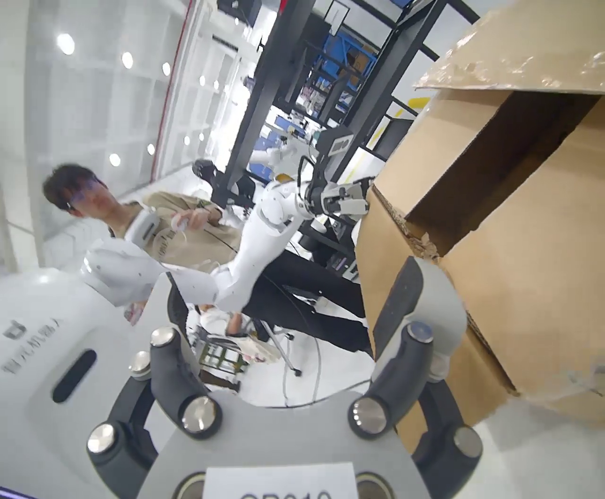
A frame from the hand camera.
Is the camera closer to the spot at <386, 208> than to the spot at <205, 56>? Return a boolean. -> true
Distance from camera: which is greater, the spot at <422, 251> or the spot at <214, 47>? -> the spot at <214, 47>
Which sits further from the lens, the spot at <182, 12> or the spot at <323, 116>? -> the spot at <182, 12>
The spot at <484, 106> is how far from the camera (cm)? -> 19 cm
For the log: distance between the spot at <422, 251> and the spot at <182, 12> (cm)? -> 603 cm
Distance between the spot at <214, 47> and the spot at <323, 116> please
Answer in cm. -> 452 cm
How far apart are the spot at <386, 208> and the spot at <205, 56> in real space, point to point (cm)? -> 586 cm
